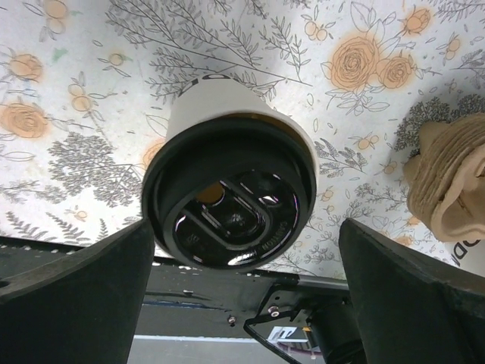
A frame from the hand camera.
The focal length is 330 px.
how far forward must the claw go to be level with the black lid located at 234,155 Approximately 1.7 cm
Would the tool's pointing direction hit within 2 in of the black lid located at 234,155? Yes
